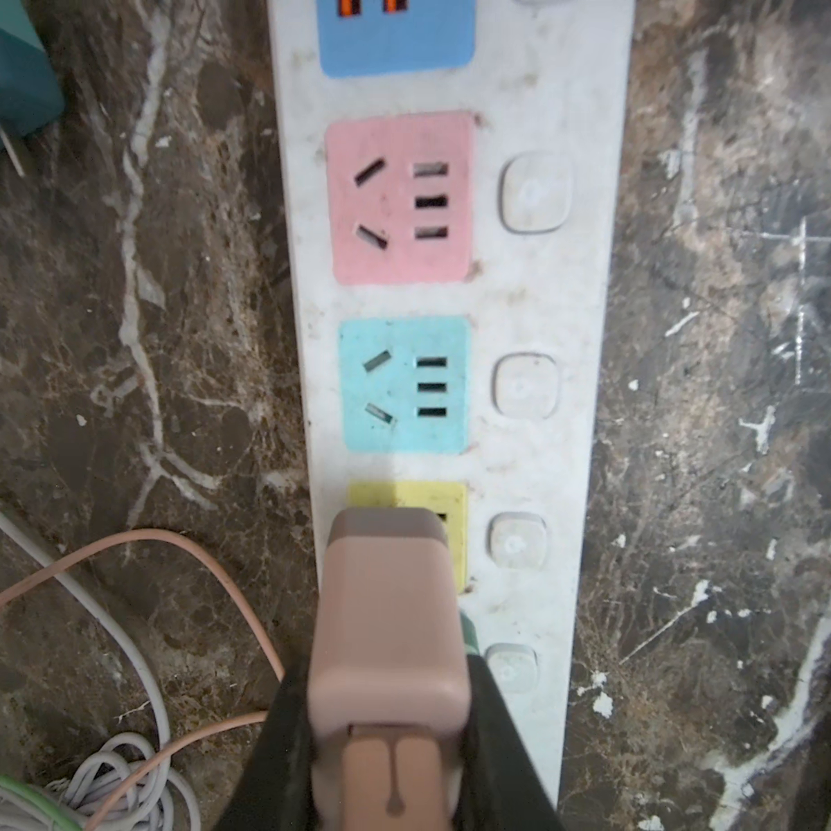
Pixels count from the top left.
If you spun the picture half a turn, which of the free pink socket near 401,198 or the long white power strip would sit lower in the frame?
the free pink socket
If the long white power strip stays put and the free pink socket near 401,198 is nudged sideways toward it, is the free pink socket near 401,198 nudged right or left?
right
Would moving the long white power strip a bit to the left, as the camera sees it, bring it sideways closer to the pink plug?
yes
